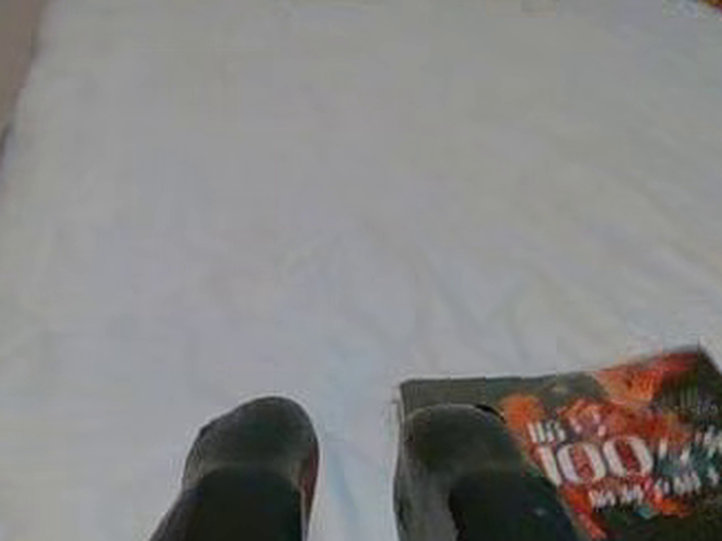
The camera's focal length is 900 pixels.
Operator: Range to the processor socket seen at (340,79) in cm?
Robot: processor socket not found
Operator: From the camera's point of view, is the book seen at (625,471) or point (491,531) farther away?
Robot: book seen at (625,471)
